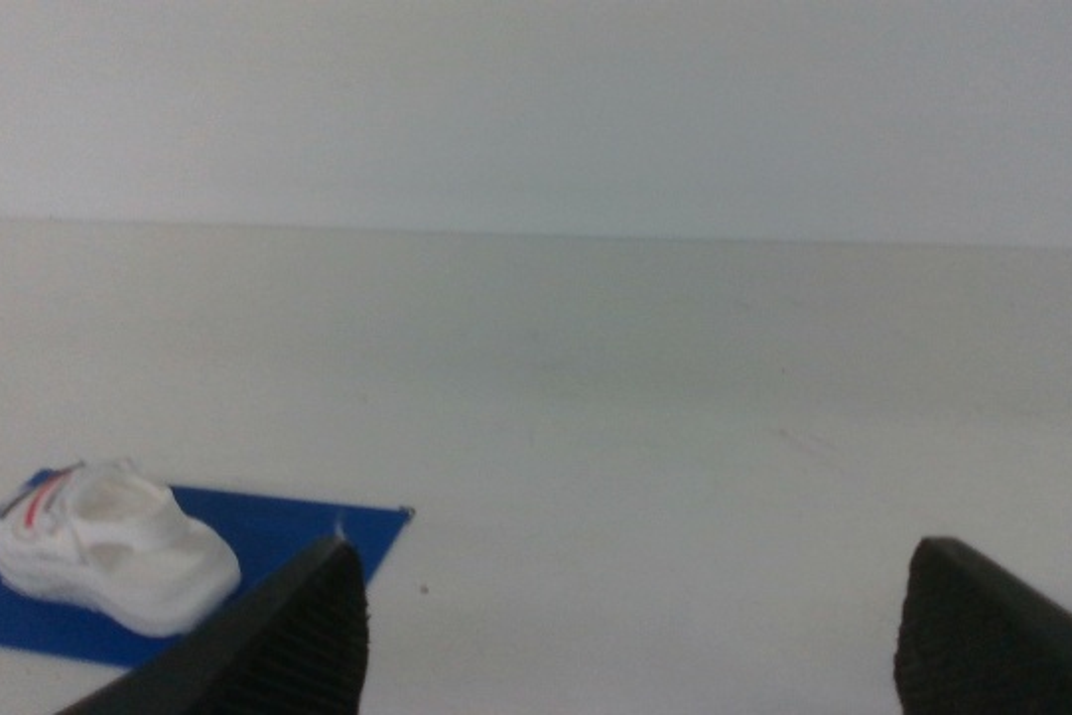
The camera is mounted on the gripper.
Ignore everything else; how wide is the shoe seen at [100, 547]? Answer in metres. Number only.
0.052
